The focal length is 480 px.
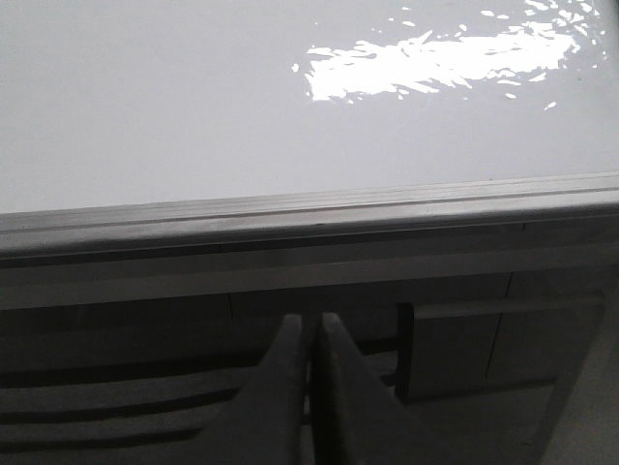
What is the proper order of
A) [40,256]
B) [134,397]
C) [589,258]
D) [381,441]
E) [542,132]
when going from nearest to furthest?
[381,441]
[40,256]
[542,132]
[589,258]
[134,397]

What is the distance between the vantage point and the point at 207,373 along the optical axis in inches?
14.19

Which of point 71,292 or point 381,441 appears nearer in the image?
point 381,441

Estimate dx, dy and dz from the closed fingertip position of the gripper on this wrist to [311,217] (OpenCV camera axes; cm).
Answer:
(0.1, -3.1, 12.2)

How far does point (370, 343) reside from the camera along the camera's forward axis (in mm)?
362

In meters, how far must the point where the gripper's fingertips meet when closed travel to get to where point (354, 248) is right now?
0.140

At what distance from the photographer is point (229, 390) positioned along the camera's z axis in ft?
1.225

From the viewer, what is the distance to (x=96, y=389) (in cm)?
35.9

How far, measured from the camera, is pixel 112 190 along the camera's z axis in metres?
0.245

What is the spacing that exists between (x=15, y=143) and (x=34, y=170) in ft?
0.058

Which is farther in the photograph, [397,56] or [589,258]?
[589,258]

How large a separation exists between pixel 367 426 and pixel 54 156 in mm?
235

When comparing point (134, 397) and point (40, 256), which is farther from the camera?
point (134, 397)

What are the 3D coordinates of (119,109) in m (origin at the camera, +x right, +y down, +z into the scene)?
(-0.100, -0.054, 0.253)

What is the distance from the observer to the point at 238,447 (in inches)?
2.46

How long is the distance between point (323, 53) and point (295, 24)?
0.074ft

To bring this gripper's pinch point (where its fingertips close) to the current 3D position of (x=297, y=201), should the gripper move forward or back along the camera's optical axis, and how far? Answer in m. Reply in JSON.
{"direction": "forward", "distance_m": 0.126}

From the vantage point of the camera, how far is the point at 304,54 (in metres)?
0.259

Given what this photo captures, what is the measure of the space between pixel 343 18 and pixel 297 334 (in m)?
0.212

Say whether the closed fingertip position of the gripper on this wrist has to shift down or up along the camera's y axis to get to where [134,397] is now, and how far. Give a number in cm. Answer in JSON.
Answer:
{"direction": "down", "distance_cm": 10.7}

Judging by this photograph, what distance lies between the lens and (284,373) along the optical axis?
84 millimetres

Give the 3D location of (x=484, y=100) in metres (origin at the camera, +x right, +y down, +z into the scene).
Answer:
(0.093, -0.060, 0.256)

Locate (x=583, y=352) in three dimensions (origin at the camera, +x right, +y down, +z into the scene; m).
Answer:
(0.221, 0.112, 0.389)

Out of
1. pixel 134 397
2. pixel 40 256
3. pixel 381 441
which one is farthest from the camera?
pixel 134 397

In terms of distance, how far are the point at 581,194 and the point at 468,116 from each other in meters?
0.069

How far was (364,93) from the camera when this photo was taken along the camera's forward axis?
0.256 metres

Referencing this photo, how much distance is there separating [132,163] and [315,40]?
11.8 cm
